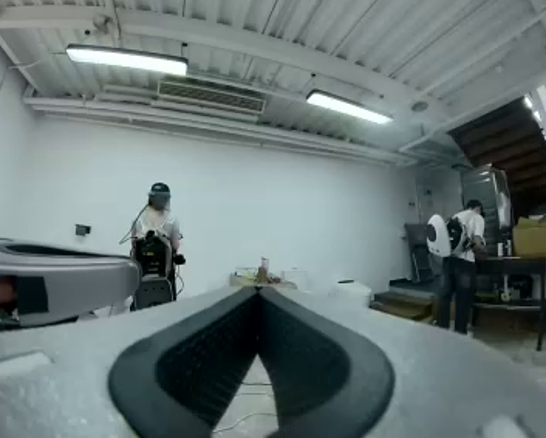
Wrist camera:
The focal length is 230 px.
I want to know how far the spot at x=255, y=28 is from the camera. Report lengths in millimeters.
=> Its depth is about 1604 millimeters.
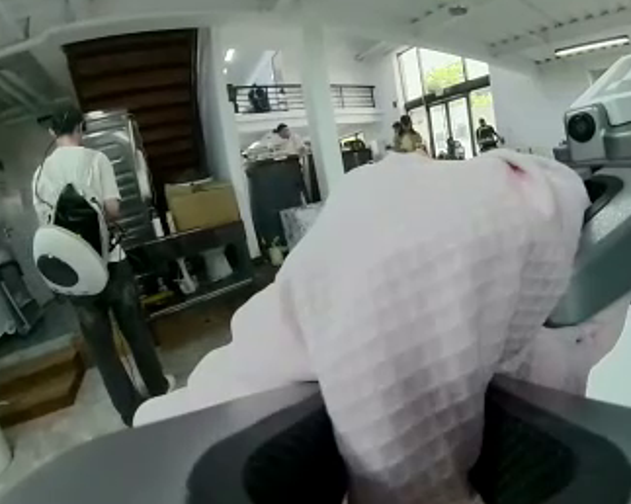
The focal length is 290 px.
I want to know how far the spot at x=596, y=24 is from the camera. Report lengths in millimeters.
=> Its depth is about 2107 millimeters.
